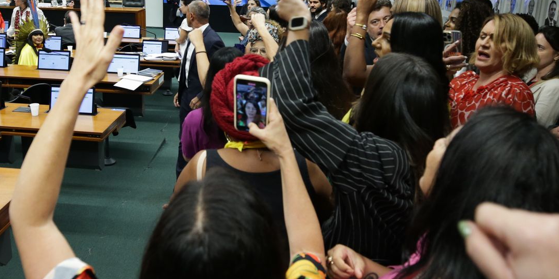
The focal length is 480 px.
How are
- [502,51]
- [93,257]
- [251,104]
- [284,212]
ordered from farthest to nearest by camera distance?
[93,257]
[502,51]
[251,104]
[284,212]

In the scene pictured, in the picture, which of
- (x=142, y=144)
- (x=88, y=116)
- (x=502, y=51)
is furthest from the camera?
(x=142, y=144)

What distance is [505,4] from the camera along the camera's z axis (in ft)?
18.0

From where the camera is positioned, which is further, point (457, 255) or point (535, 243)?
point (457, 255)

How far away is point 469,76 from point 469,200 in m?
2.18

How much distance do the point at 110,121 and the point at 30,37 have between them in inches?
116

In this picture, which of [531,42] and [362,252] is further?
[531,42]

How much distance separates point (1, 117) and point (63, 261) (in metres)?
4.12

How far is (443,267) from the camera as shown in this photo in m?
0.81

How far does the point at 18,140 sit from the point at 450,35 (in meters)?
4.89

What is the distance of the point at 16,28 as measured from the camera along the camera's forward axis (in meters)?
8.06

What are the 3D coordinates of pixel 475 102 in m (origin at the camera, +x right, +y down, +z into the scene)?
(0.99, -0.19, 2.45)

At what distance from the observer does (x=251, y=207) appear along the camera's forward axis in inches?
30.7

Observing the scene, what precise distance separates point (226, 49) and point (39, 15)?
8.37 meters

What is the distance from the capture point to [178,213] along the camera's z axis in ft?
2.42

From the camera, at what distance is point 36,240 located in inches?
33.5

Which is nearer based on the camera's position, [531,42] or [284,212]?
[284,212]

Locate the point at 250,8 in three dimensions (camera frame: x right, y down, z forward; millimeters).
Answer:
(-464, -2110, 7676)

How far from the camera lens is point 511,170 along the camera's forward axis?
792 mm

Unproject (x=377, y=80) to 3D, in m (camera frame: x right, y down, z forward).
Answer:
(0.30, -0.19, 1.50)

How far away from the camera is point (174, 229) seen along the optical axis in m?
0.72

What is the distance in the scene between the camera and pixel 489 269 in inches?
17.5

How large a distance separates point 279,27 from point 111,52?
3295 millimetres
